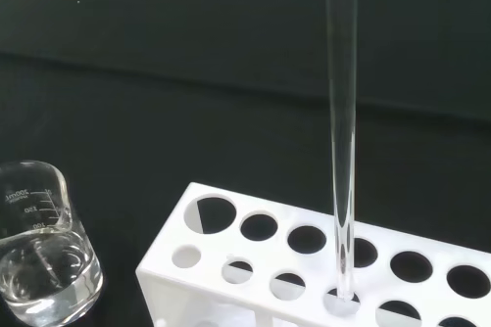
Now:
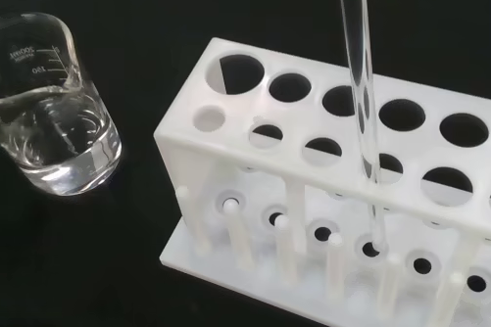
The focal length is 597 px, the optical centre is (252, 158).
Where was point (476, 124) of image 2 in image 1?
[422, 261]
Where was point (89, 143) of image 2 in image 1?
[73, 277]
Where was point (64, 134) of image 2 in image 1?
[49, 268]
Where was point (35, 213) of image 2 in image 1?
out of view
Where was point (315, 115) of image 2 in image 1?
[281, 252]
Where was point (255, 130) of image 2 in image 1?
[228, 266]
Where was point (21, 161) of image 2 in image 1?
[8, 295]
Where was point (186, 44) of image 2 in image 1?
[166, 182]
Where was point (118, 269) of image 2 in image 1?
out of view
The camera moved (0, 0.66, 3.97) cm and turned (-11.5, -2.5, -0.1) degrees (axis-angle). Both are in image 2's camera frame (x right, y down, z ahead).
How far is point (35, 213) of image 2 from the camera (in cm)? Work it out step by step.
Match in image 1: out of view, so can't triangulate
Depth ≈ 38.0 cm
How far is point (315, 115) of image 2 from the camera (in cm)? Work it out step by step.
Match in image 1: (281, 252)
Lens distortion: small
Without the rotation = (281, 252) rotated by (11.5, 2.5, 0.1) degrees = (307, 132)
Parallax in y = 132 - 115 = 17 px
Pixels from centre = 132 - 158 = -26 px
Depth = (focal length × move down - pixels from centre × move ahead) / parallax = (597 × 0.66 - (-26) × 3.97) / 17 = (394.02 - (-103.22)) / 17 = 497.24 / 17 = 29.2 cm
